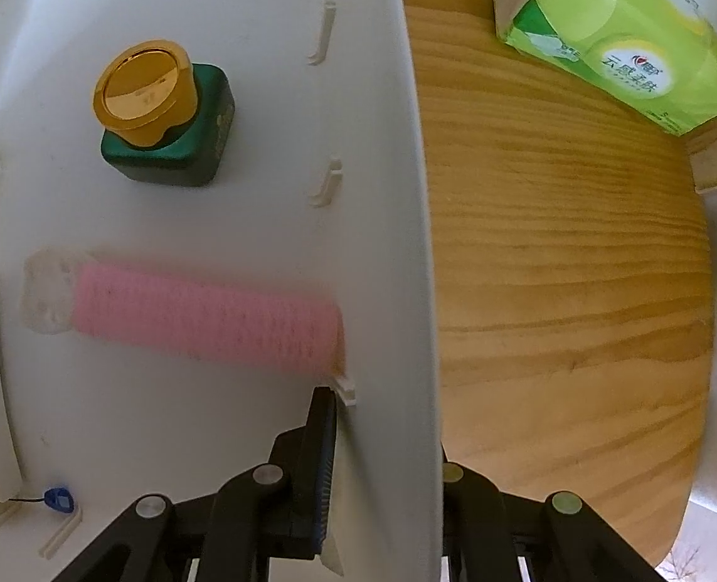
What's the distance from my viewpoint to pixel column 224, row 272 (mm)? 127
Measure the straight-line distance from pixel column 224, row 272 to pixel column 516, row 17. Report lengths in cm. 15.9
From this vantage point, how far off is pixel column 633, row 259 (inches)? 6.2
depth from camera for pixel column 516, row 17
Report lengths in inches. 4.9
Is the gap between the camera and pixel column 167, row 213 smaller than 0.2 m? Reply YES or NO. YES
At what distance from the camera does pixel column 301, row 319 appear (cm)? 11.4
